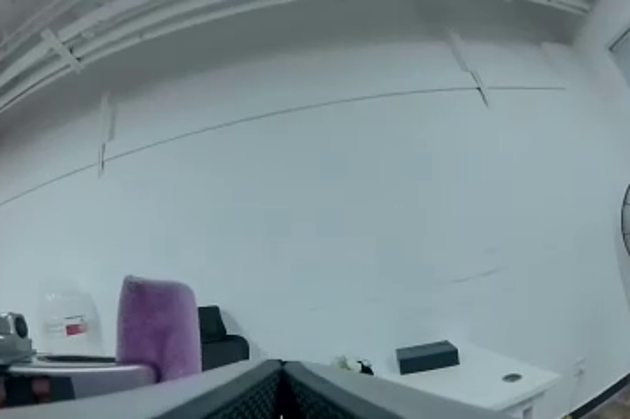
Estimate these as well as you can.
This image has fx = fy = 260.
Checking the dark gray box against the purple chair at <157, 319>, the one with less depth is the purple chair.
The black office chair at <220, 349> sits 1.15 metres from the camera.
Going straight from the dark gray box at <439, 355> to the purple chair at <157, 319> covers 1.11 metres.
